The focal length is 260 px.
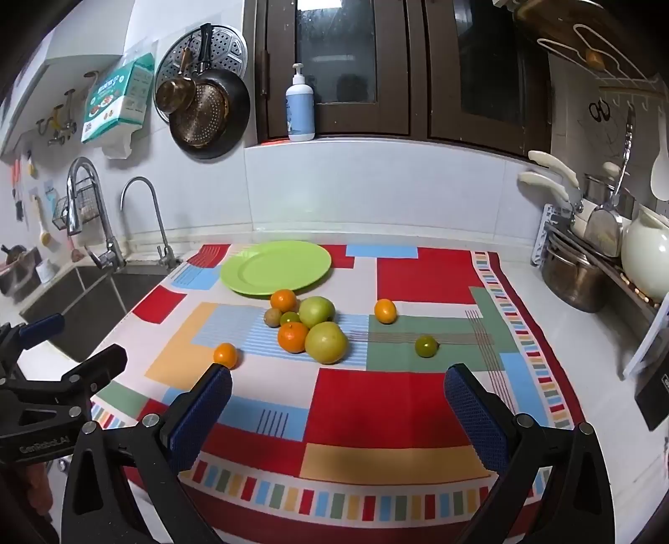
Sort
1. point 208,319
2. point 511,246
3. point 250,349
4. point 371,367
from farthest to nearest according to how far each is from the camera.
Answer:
point 511,246, point 208,319, point 250,349, point 371,367

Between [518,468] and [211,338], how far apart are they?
14.92 inches

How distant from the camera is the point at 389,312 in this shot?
0.354 m

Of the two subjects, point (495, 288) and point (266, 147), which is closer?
point (495, 288)

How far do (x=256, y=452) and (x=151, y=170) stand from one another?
0.732 meters

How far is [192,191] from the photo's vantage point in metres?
0.557

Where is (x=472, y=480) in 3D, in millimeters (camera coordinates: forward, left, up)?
(165, -124, -179)

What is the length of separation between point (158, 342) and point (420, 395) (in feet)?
1.243

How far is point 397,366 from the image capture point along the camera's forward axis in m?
0.298

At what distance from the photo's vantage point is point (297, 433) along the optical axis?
0.225 metres

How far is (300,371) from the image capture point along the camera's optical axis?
296 millimetres

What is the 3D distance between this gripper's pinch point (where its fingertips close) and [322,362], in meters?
0.173

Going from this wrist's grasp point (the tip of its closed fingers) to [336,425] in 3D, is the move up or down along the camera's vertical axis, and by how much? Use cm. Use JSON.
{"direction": "down", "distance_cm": 10.3}

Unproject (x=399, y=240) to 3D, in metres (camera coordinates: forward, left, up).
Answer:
(0.555, -0.134, 0.104)

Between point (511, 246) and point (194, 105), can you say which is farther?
point (511, 246)

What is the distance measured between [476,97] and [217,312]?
28.16 inches

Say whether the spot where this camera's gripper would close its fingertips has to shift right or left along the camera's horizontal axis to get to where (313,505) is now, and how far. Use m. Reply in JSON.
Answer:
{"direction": "left", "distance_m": 0.023}

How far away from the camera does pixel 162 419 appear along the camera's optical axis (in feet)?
0.199

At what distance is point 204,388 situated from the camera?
8.0cm

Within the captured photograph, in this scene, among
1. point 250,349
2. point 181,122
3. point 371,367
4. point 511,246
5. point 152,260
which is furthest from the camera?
point 152,260

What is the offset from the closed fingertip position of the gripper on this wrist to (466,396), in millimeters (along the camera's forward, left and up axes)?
(-47, -47, -5)

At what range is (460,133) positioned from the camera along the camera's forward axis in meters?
0.472

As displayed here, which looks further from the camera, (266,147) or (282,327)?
(266,147)

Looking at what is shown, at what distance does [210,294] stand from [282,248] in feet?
0.649

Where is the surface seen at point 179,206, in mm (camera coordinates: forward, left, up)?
(582, 436, 221)

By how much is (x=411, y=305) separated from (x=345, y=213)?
267 mm

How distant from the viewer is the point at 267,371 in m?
0.294
